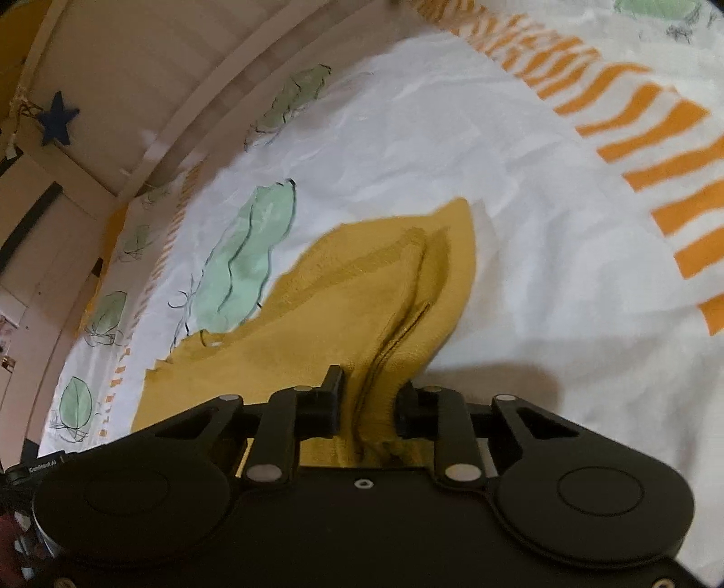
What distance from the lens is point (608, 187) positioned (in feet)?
0.42

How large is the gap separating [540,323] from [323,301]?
4.46 inches

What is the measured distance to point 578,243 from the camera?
12.7 centimetres

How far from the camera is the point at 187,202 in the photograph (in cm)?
78.5

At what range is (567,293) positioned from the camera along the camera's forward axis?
0.12 metres

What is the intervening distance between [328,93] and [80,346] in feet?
2.79

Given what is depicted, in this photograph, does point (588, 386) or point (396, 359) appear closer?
point (588, 386)

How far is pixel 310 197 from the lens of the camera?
1.054ft

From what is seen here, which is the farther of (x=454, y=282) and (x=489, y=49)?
(x=489, y=49)

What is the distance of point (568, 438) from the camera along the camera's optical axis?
0.06m

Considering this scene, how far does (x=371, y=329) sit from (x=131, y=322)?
73.6cm

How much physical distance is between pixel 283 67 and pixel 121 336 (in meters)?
0.83

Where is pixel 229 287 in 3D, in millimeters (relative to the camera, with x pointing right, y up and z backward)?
(-149, 10, -351)

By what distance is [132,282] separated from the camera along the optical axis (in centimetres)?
73.9

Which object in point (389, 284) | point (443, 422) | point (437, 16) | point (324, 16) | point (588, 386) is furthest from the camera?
point (324, 16)

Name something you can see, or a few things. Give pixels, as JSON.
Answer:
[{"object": "dark blue star", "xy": [58, 119]}]

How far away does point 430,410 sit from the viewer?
0.09 metres

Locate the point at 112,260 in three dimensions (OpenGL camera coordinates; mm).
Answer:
(-789, 112, -834)
